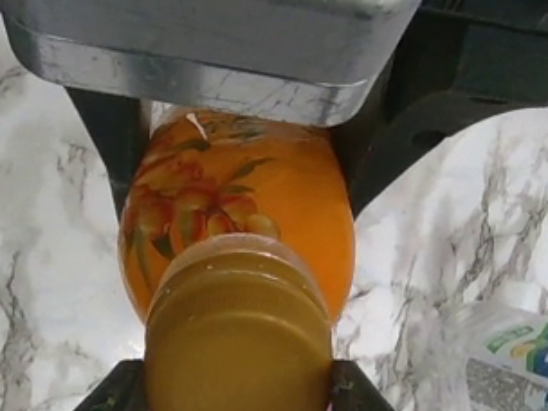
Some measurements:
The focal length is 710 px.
Operator: What's the depth of pixel (222, 128) in this frame in centimetres? Format: JSON
Robot: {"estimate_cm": 19}
Operator: Checking: how far is pixel (518, 184) from my camera right now in centimetres? Format: JSON
Robot: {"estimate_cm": 43}
Operator: What's the camera depth reading for pixel (289, 172) in centimetres? Format: JSON
Robot: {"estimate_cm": 17}
